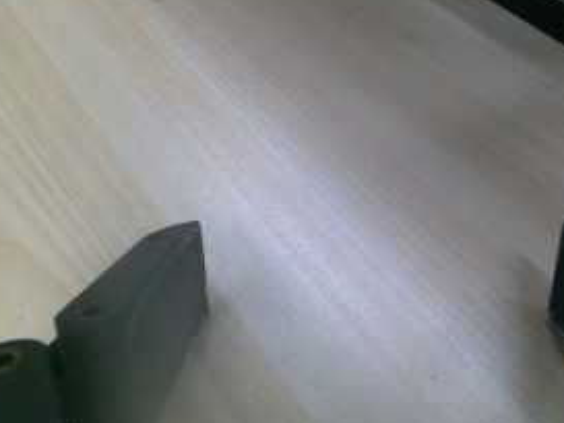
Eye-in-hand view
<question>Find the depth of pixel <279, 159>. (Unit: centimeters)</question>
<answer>12.5 cm</answer>
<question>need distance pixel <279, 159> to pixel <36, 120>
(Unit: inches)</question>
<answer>2.9 in</answer>
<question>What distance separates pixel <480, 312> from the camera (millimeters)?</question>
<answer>97 mm</answer>
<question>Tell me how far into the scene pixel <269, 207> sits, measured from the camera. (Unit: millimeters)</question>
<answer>118 mm</answer>
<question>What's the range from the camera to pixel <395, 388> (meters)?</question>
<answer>0.091 m</answer>
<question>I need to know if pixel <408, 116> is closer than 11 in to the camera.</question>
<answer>yes</answer>
